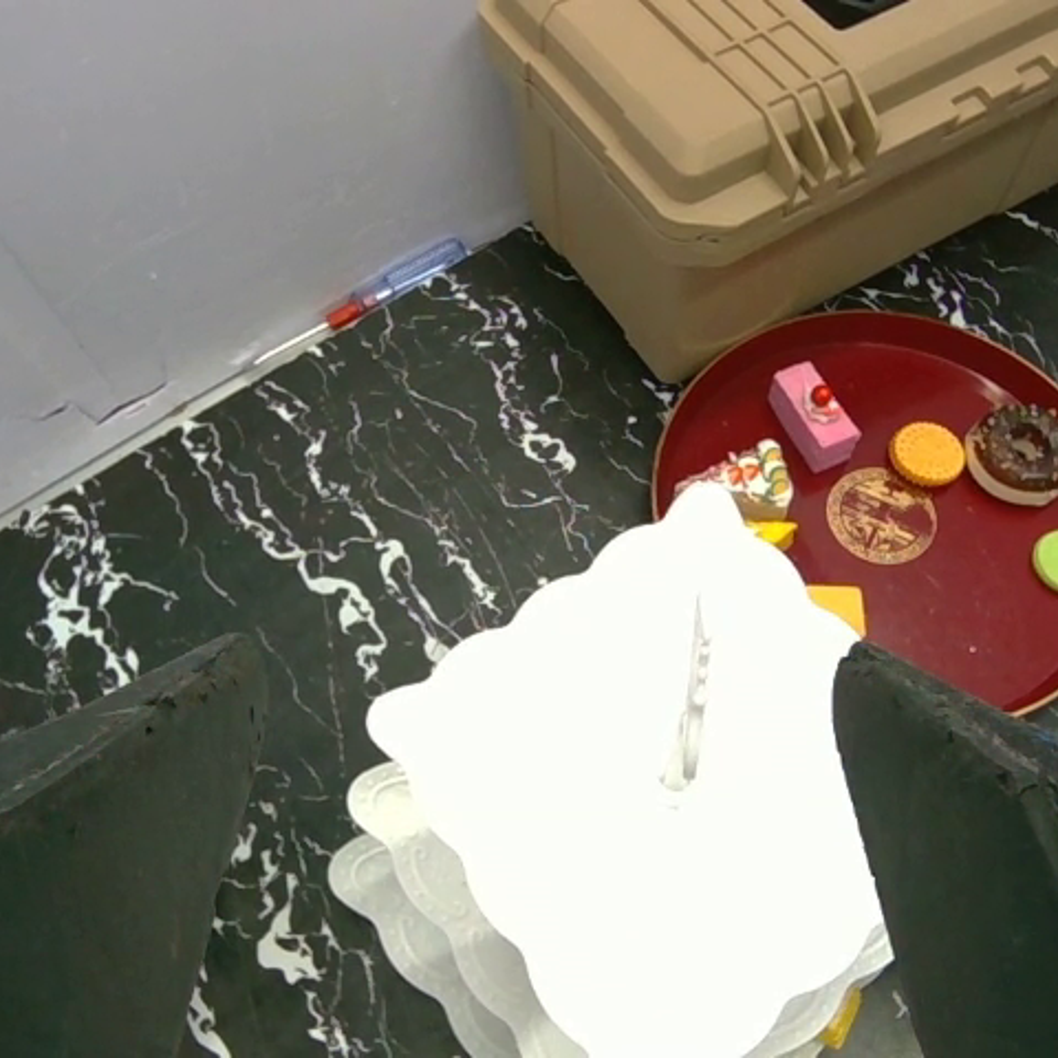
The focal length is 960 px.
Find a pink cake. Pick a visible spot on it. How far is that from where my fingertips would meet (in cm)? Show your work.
Where the fingertips would meet: pixel (544, 651), depth ≈ 14.9 cm
Pink cake: pixel (801, 397), depth ≈ 62.3 cm
Ahead = object depth − fingertip depth = 62.3 − 14.9 = 47.4 cm
Right of the fingertips ≈ 16.0 cm
Down from the fingertips ≈ -10.9 cm
Distance = √(ahead² + right² + down²) = √(47.4² + 16.0² + (-10.9)²) = 51.2 cm
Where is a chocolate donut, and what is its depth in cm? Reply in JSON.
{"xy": [1021, 446], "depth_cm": 61.5}
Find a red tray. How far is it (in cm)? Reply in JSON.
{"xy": [970, 618], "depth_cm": 58.9}
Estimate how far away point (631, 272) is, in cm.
60.9
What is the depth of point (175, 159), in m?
0.572
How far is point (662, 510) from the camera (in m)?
0.614
